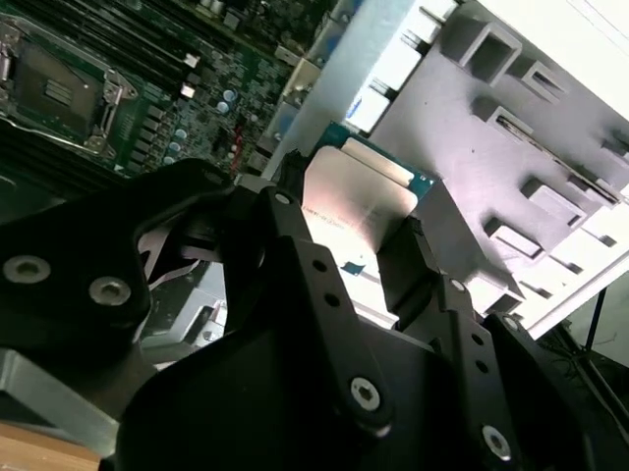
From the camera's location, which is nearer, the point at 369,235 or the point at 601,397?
the point at 369,235

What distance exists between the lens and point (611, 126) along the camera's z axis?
30.8cm

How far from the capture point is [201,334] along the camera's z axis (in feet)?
0.769

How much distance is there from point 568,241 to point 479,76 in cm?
20.7

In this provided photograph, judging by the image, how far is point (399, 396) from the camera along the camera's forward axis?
74 mm

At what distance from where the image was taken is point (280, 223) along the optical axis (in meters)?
0.101

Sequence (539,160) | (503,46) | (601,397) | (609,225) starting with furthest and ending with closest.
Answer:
(601,397), (609,225), (539,160), (503,46)

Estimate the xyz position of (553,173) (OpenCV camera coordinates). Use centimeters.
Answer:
(20.6, -5.2, 33.0)

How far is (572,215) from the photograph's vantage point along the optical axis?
342 mm

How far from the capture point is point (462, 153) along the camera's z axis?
322 mm

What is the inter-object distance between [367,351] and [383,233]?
0.278 ft

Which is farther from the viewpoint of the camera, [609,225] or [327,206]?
[609,225]

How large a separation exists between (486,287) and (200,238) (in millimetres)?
175

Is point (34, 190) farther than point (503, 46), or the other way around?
point (34, 190)

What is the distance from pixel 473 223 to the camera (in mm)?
357

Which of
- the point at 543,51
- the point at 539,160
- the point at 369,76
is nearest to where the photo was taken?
the point at 369,76

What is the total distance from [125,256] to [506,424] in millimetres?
79

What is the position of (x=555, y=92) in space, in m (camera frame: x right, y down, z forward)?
(0.175, -0.102, 0.278)

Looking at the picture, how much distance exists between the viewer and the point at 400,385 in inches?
3.04

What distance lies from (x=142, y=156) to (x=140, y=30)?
91mm

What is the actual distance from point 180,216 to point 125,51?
0.237 m

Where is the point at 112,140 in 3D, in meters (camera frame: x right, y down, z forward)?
(-0.160, -0.074, 0.306)

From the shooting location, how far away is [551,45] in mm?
277
